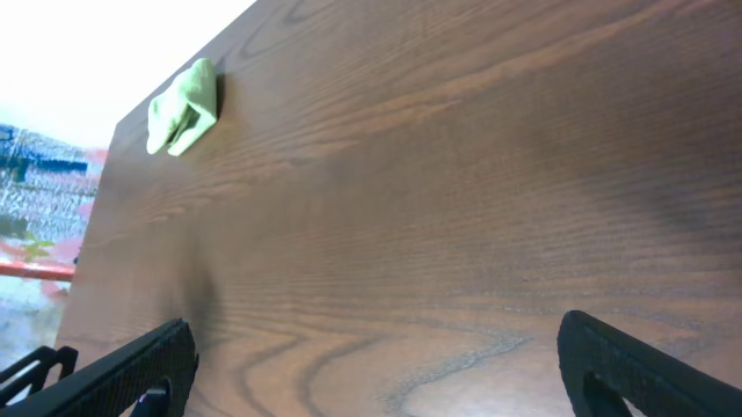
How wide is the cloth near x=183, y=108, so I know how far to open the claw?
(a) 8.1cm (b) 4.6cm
a
